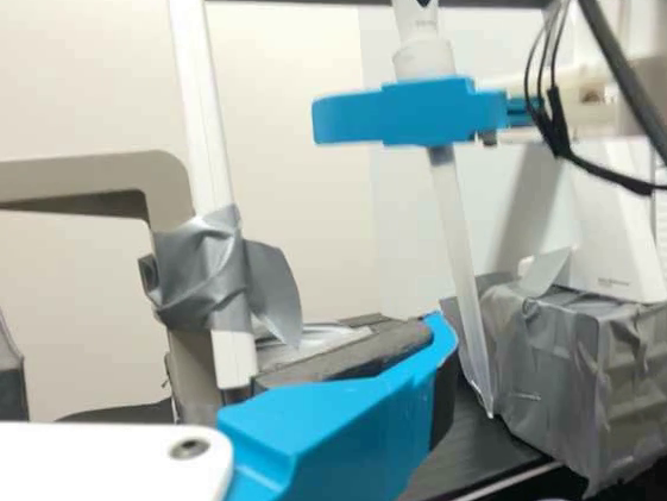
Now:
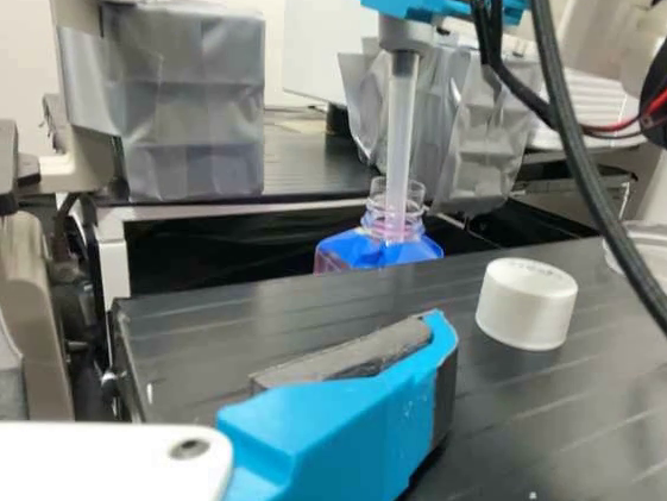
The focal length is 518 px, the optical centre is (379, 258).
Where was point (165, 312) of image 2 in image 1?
out of view
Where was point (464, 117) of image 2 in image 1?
[605, 383]
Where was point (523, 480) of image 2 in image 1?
out of view
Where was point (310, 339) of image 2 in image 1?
out of view
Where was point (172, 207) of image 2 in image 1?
out of view
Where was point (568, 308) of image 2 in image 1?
out of view
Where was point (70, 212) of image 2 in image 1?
out of view
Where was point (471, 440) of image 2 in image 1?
out of view
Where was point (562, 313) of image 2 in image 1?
out of view
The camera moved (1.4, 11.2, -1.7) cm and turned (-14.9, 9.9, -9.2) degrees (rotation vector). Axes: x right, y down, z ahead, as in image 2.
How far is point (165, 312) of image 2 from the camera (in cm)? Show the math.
In image 1: out of view, so can't triangulate
Estimated depth ≈ 21.3 cm
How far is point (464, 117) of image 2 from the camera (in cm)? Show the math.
In image 1: (605, 383)
Lens distortion: small
With the camera's turn undone = (605, 383) rotated by (14.9, -9.9, 9.2) degrees = (489, 268)
Disparity in y = 268 - 117 = 151 px
Pixels from centre = 268 - 258 = 10 px
Depth = (focal length * move down - pixels from centre * move ahead) / disparity = (518 * 11.2 - 10 * (-1.7)) / 151 = (5801.6 - (-17)) / 151 = 5818.6 / 151 = 38.5 cm
